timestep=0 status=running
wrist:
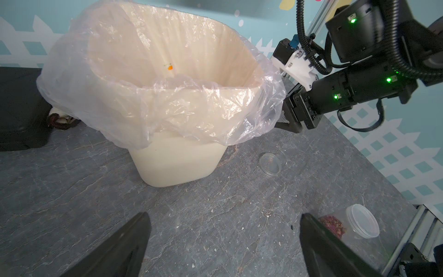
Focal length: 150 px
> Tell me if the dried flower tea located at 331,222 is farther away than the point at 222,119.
Yep.
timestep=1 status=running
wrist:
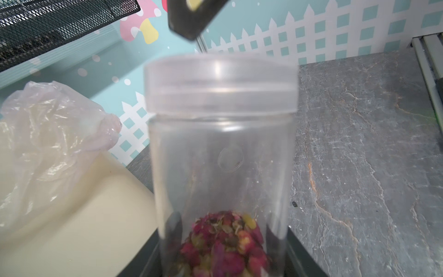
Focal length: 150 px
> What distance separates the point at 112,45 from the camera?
From where the picture was taken, the point at 112,45 is about 519 millimetres away.
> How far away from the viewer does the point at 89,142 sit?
The point at 89,142 sits 137 millimetres from the camera.
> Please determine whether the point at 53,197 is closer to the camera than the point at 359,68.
Yep.
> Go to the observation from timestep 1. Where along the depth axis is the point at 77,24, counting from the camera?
The range from the camera to the point at 77,24 is 333 millimetres.
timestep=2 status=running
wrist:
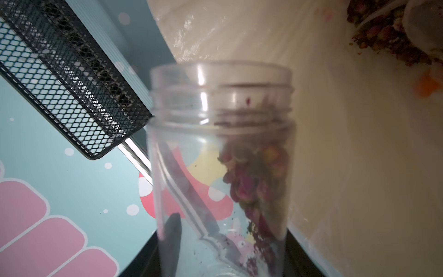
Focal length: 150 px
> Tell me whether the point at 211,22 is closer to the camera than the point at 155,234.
Nope.
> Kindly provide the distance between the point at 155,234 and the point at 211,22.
The actual distance between the point at 155,234 and the point at 211,22 is close to 160 millimetres.
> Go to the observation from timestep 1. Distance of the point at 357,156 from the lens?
Seen from the camera, the point at 357,156 lies at a depth of 261 millimetres.
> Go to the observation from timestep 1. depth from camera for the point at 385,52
Along the camera's viewing axis, the point at 385,52 is 426 millimetres out.
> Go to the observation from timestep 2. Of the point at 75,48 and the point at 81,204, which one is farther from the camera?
Of the point at 81,204 and the point at 75,48, the one sitting further away is the point at 81,204.
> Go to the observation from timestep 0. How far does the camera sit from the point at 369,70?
The image puts the point at 369,70 at a depth of 208 millimetres.
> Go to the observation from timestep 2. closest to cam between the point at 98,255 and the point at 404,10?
Comparing how far the point at 98,255 and the point at 404,10 are from the camera, the nearer is the point at 404,10.
